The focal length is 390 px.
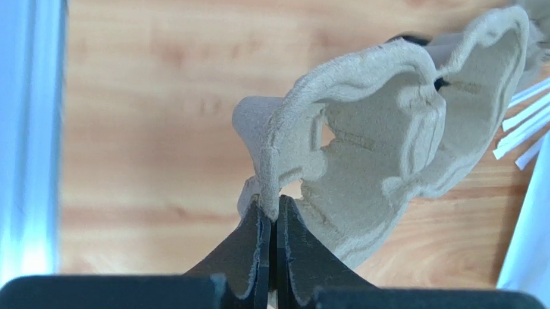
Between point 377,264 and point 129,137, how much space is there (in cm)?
30.6

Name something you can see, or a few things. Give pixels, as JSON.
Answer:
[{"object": "carrier", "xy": [373, 147]}]

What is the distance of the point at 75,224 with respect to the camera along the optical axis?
36.3 cm

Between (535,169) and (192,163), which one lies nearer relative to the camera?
(192,163)

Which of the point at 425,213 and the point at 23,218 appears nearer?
the point at 23,218

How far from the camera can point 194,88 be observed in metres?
0.420

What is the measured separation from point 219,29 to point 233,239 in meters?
0.384

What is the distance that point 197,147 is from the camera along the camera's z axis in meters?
0.409

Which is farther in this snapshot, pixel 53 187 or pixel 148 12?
pixel 148 12

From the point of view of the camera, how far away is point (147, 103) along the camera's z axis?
0.404 m

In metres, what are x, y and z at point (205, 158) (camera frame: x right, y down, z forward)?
(-0.074, 0.004, 0.409)

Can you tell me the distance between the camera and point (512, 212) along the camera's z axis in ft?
1.676

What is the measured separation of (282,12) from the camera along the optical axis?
469 millimetres

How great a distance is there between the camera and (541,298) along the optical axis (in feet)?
1.446

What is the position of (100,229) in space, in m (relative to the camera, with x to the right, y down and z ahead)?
(-0.167, 0.072, 0.368)

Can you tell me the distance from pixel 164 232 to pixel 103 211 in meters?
0.061

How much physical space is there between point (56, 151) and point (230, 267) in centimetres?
35.3

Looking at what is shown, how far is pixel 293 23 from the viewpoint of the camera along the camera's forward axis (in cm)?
47.1
